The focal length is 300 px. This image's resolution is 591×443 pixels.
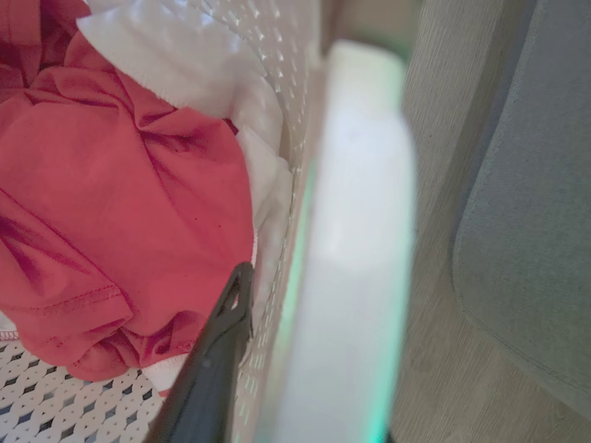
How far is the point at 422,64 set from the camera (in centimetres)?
39.9

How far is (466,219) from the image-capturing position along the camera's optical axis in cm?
28.2

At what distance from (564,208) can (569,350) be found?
0.278 feet

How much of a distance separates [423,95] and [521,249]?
257 mm

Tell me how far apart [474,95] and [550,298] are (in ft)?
0.993

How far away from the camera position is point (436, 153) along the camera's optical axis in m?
0.408

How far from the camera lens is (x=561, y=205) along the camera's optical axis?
202mm

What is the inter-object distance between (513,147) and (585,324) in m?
0.143

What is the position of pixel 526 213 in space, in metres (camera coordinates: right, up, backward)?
(0.161, 0.005, -0.225)

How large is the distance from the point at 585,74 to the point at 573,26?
0.185 ft

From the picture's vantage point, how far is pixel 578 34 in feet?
0.757

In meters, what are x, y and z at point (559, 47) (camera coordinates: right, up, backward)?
(0.205, 0.135, -0.245)

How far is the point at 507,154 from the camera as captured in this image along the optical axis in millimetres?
260

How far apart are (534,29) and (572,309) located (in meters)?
0.250

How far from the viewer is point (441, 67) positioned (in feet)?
1.310

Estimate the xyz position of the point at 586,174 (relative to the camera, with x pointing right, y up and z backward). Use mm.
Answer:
(174, 28, -193)

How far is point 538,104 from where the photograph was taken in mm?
247

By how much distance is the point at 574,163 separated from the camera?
0.665 feet
